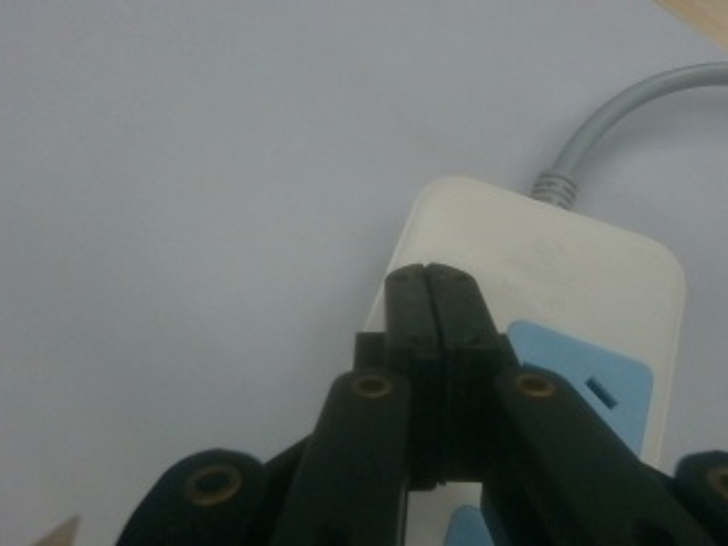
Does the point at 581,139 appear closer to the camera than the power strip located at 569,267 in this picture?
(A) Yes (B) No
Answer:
B
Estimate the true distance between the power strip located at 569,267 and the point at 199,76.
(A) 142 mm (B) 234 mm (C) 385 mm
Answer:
A
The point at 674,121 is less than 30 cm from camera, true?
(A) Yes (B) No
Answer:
A
